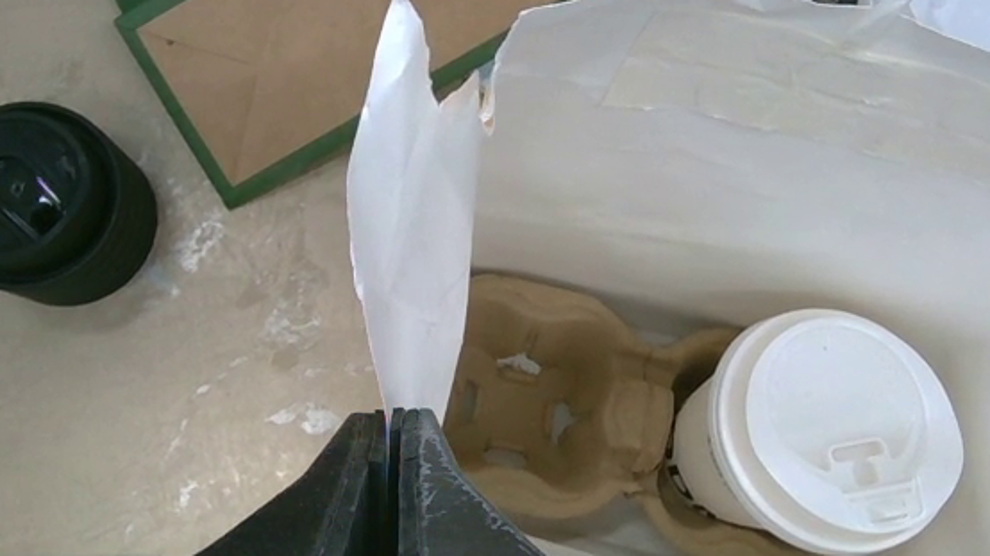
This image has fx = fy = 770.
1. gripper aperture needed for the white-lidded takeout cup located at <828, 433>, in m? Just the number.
0.092
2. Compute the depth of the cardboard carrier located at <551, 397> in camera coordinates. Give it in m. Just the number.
0.352
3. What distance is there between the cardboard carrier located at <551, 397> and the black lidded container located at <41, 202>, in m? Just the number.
0.243
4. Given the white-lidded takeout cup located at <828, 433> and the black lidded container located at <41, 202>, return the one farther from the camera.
black lidded container
